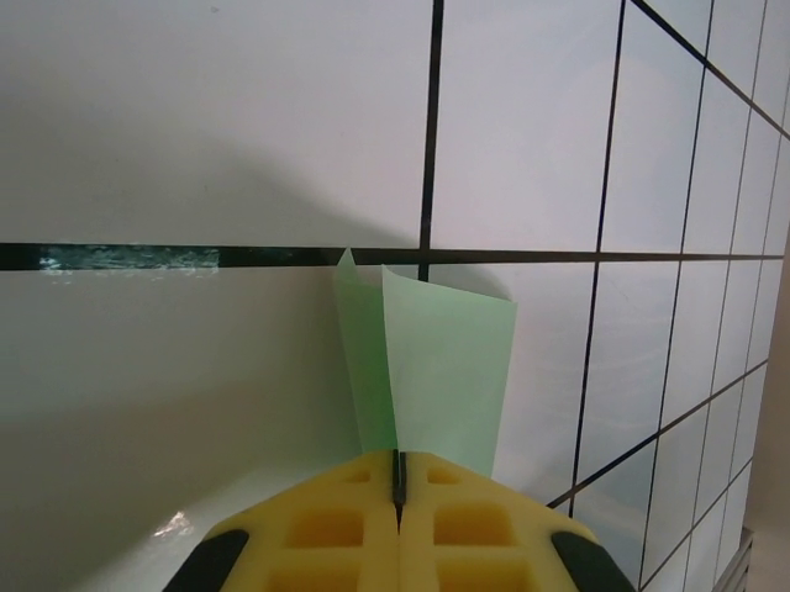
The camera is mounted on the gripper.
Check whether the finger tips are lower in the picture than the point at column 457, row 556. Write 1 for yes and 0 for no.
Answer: 0
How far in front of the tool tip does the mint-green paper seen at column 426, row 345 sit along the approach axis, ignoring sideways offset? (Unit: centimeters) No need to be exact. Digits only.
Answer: 4
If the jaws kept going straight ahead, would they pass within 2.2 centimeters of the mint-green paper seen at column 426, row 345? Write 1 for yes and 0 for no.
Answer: 1
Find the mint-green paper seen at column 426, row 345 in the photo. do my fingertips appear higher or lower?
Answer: lower
